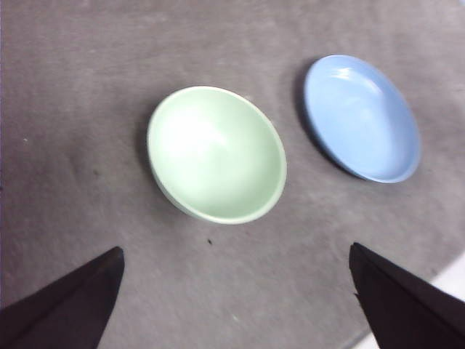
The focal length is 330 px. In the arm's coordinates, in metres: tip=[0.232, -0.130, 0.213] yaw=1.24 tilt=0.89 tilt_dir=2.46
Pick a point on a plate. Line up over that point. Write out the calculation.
Plate: at (361, 117)
Where the gripper would land: (152, 304)
Offset right in the picture ≈ 0.281 m
Offset up in the picture ≈ 0.271 m
Picture right, in the arm's axes = (cos(yaw), sin(yaw)) = (cos(1.24), sin(1.24)) = (0.325, 0.946)
Picture up, in the arm's axes = (-sin(yaw), cos(yaw)) = (-0.946, 0.325)
Move = offset right × picture right + offset up × picture up = 0.281 × (0.325, 0.946) + 0.271 × (-0.946, 0.325) = (-0.165, 0.354) m
New position = tip + move = (0.232, -0.130) + (-0.165, 0.354) = (0.067, 0.224) m
Length of the move = √((-0.165)² + 0.354²) = 0.391 m
Lined up before the move (within 0.02 m)? 0.391 ≥ 0.02, so no
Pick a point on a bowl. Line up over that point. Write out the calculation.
Bowl: at (217, 153)
Where the gripper would land: (152, 304)
Offset right in the picture ≈ 0.050 m
Offset up in the picture ≈ 0.151 m
Picture right, in the arm's axes = (cos(yaw), sin(yaw)) = (cos(1.24), sin(1.24)) = (0.325, 0.946)
Picture up, in the arm's axes = (-sin(yaw), cos(yaw)) = (-0.946, 0.325)
Move = offset right × picture right + offset up × picture up = 0.050 × (0.325, 0.946) + 0.151 × (-0.946, 0.325) = (-0.127, 0.096) m
New position = tip + move = (0.232, -0.130) + (-0.127, 0.096) = (0.105, -0.034) m
Length of the move = √((-0.127)² + 0.096²) = 0.159 m
Lined up before the move (within 0.02 m)? 0.159 ≥ 0.02, so no
